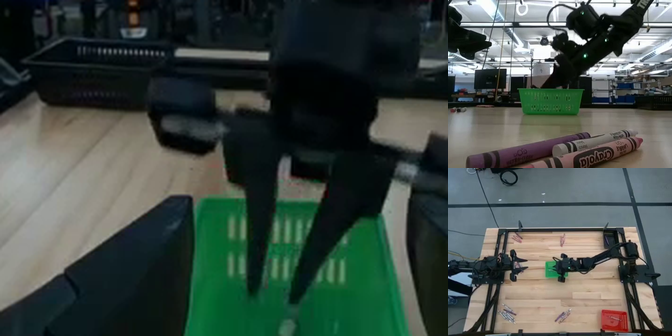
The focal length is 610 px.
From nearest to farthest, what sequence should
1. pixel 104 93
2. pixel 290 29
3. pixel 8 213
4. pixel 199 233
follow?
pixel 290 29
pixel 199 233
pixel 8 213
pixel 104 93

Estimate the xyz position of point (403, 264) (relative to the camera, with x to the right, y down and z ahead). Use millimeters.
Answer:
(123, 66, 417)

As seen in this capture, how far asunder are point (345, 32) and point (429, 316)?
7.63 inches

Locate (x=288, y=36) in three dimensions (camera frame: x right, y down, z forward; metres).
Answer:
(0.029, -0.060, 0.274)

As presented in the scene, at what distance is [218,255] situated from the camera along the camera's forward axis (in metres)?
0.380

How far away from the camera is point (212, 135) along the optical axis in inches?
12.75

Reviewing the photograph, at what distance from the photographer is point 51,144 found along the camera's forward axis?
0.607 metres

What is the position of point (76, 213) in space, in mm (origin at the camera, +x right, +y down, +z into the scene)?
(-113, 35, 482)

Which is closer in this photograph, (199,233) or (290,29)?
(290,29)

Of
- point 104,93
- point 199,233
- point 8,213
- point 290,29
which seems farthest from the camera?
point 104,93

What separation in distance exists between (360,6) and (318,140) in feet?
0.227

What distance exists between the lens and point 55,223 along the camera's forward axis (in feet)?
1.543

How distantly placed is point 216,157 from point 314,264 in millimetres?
284

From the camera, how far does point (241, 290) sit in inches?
15.22

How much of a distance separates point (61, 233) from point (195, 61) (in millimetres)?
396

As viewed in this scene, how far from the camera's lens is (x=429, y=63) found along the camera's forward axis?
2.683 feet

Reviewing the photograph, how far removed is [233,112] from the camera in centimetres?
32.4

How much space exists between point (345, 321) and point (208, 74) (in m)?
0.457

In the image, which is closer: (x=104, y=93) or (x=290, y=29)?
(x=290, y=29)

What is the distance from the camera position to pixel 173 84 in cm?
32.6

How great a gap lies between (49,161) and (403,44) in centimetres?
38.8

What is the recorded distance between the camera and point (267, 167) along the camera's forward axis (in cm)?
30.5
